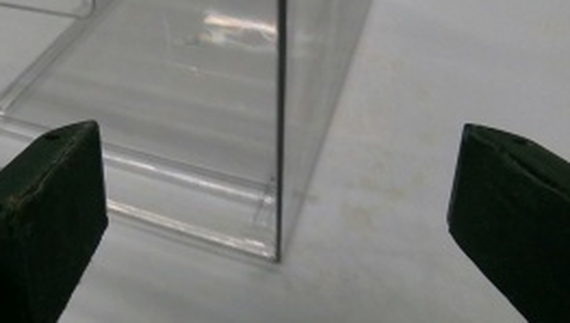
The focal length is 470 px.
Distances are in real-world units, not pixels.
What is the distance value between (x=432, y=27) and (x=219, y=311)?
183 millimetres

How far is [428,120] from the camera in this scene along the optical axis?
0.689ft

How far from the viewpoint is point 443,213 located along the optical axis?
180mm

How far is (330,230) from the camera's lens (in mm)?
174

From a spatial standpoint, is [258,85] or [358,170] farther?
[258,85]

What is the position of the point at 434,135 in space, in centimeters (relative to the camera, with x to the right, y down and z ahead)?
(6.2, -1.1, 20.5)

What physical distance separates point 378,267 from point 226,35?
0.476 feet

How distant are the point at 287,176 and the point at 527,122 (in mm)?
131

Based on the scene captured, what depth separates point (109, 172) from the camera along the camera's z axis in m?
0.189

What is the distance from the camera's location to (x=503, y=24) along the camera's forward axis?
254 mm

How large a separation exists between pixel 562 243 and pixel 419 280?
0.093 metres

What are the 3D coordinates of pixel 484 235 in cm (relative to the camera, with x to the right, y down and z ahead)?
(3.5, 1.3, 8.9)

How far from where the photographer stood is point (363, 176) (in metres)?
0.190

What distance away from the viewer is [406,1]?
26.8 centimetres

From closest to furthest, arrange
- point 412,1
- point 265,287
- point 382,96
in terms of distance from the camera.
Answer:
1. point 265,287
2. point 382,96
3. point 412,1

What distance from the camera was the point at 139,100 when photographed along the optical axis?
0.707 ft

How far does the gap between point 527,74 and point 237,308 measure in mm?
173

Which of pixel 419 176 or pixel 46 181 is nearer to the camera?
pixel 46 181

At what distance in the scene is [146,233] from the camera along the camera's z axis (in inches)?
6.75

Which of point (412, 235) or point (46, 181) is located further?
point (412, 235)

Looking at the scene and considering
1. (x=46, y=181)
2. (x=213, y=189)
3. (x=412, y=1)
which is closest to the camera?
(x=46, y=181)

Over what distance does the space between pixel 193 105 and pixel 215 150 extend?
0.030 metres

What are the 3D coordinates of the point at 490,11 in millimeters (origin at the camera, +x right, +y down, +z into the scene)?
(111, -81, 262)
